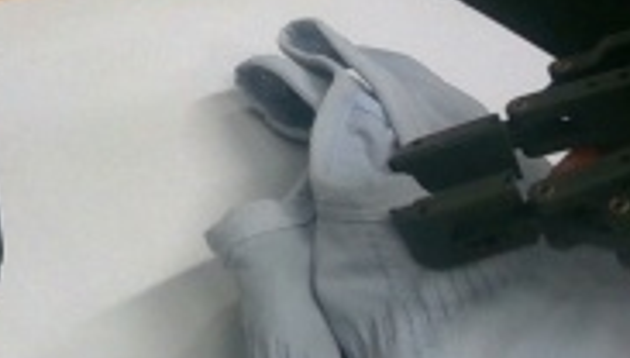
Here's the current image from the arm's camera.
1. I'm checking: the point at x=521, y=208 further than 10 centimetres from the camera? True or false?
True.
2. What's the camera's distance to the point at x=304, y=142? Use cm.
About 39.0 centimetres from the camera.
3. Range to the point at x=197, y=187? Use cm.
The point at x=197, y=187 sits about 34.4 centimetres away.
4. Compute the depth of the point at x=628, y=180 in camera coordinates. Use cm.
It's 20.3 centimetres away.
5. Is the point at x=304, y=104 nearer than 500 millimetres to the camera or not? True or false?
True.
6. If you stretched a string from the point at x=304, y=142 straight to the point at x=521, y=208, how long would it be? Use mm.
Close to 180 millimetres.
